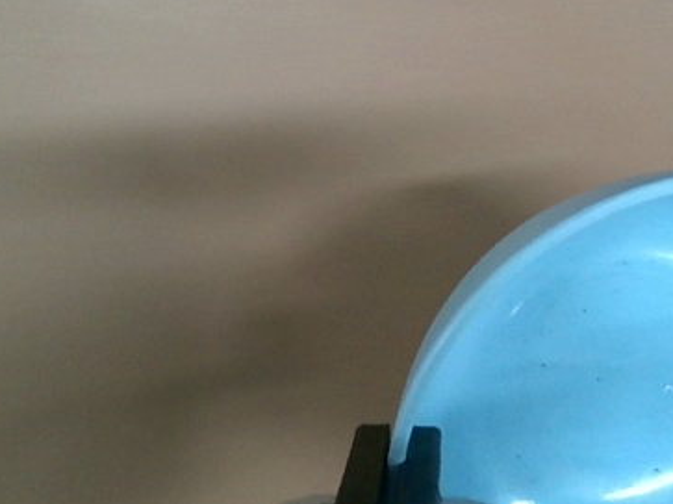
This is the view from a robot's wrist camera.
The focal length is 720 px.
> From the camera, how far is pixel column 134, row 336?
0.278m.
> From the camera, how far is pixel column 99, row 499?
0.291m.
> From the camera, how far is pixel column 349, row 267?
0.286m.
> From the camera, how far is pixel column 499, row 280?
0.138m.
> From the camera, how far is pixel column 542, row 449?
0.180m.
> From the camera, how far is pixel column 599, row 19?
0.275m.
> Tell me the distance between pixel column 349, row 267 and pixel column 271, row 69.
0.081m.
